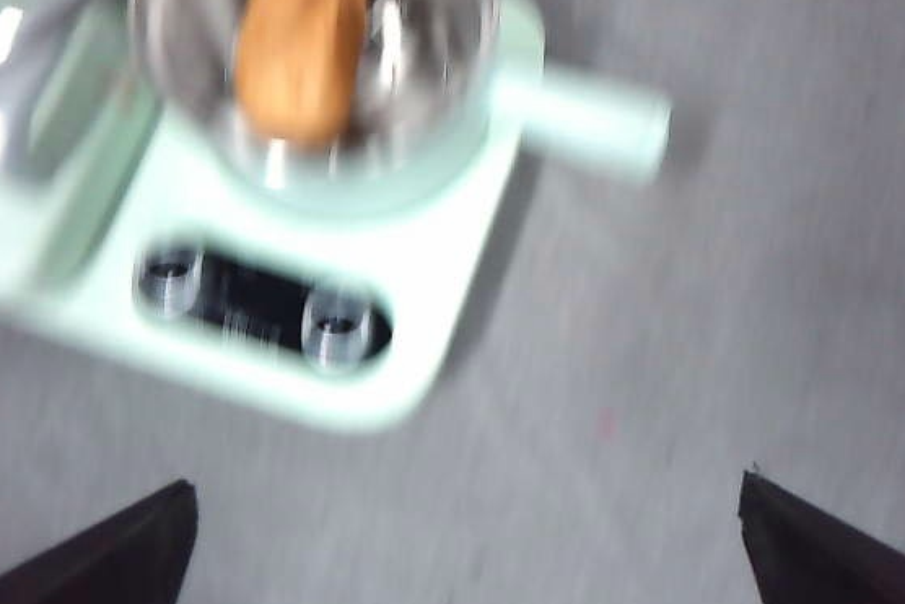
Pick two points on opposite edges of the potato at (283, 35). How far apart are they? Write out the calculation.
True span ≈ 5.0 cm
Edge pixels: (241, 28), (360, 49)
Apparent span = sqrt((360 - 241)^2 + (49 - 28)^2) = 121 px
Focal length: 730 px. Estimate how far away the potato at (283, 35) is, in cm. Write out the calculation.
Distance = focal length * true span / apparent span = 730 * 5.0 / 121 = 30.2 cm
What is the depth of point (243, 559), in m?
0.400
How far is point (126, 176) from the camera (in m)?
0.384
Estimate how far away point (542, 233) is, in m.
0.438
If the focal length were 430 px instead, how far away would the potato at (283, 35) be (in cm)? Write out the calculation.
Distance = focal length * true span / apparent span = 430 * 5.0 / 121 = 17.8 cm
